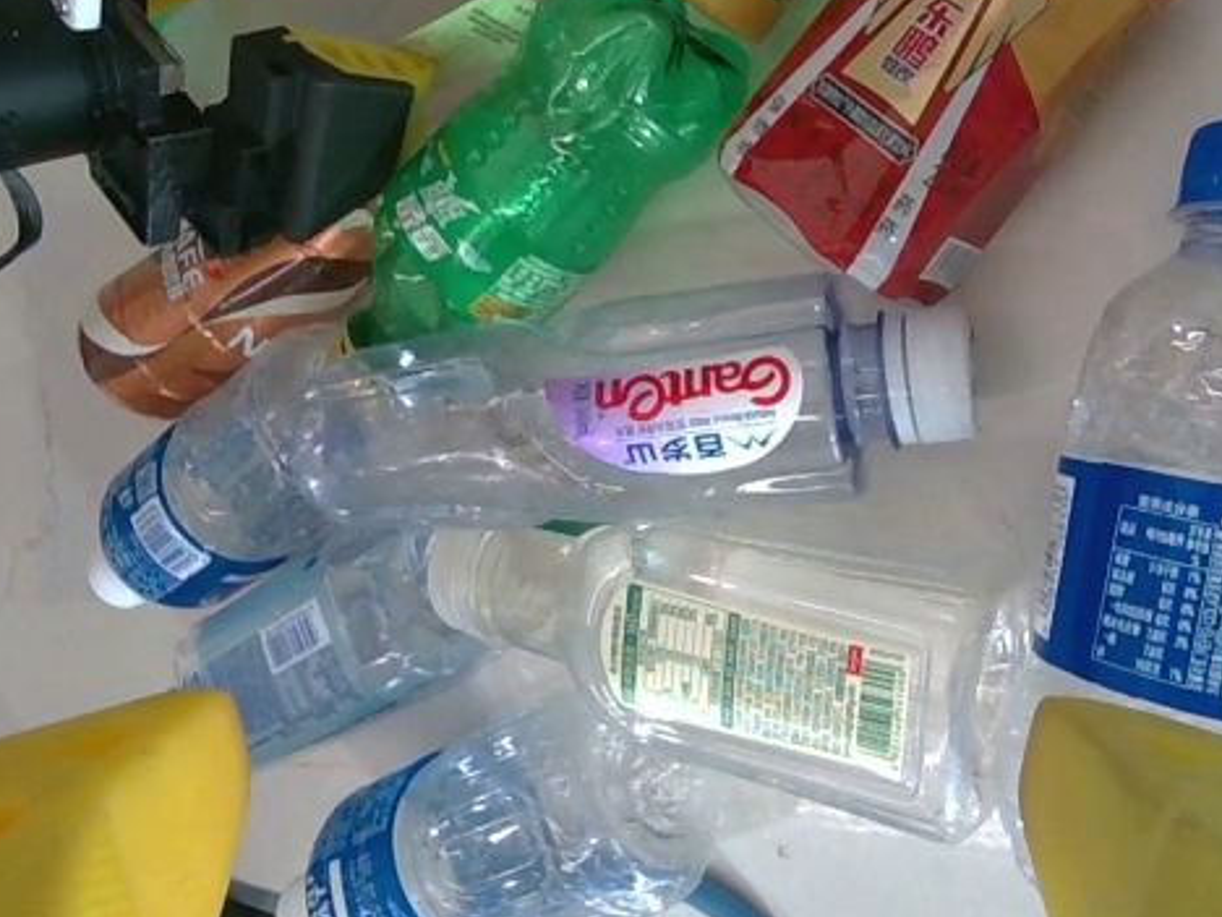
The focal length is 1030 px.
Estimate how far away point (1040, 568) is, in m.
0.250
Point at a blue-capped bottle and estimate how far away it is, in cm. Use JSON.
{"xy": [1220, 471], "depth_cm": 18.1}
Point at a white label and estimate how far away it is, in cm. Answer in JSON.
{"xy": [821, 693], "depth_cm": 22.0}
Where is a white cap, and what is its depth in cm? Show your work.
Pixel: (925, 340)
Edges: (925, 308), (930, 441)
Apparent size = sqrt((930 - 925)^2 + (441 - 308)^2) = 133 px
Physical size ≈ 3.0 cm
Depth = focal length * physical size / apparent size = 1030 * 3.0 / 133 = 23.2 cm
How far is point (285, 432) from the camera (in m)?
0.316
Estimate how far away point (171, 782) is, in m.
0.080
